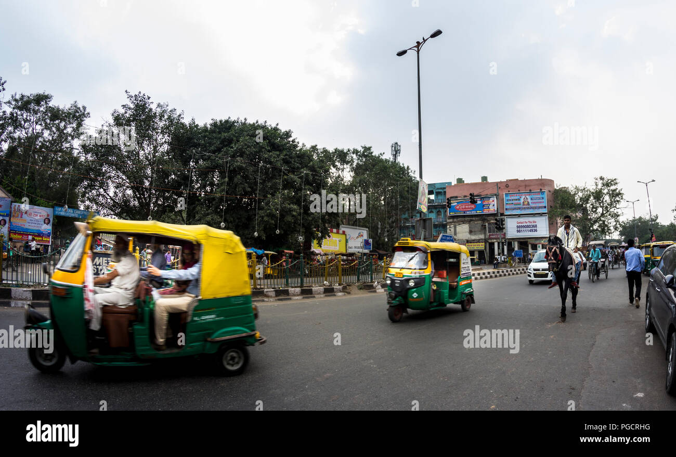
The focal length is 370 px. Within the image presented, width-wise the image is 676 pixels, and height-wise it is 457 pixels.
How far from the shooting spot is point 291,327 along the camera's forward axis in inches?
299

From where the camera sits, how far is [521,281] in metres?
20.2

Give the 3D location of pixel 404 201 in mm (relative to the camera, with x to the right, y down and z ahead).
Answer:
(8467, -3420, 47406)

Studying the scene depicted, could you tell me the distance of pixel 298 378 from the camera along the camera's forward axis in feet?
14.8

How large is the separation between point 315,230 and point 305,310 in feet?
55.3

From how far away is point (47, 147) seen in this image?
3089cm

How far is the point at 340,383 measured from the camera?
4277 mm

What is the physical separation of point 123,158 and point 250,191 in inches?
314

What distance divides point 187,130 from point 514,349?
81.6 feet

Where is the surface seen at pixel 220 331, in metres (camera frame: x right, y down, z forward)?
(-1.46, 1.28, 4.61)

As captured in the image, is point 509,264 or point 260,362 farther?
point 509,264

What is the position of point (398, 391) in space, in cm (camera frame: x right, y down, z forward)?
(66, 177, 405)

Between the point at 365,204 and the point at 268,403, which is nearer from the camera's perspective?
the point at 268,403

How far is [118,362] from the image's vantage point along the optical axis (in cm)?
421

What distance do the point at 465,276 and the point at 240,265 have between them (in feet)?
22.0

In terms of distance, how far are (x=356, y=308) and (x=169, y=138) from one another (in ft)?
67.3

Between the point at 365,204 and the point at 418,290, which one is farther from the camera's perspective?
the point at 365,204

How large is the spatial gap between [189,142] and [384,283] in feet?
55.0

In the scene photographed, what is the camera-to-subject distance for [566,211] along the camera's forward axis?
4991 cm

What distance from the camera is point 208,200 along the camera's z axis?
22.9 meters

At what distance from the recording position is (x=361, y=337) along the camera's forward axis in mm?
6762
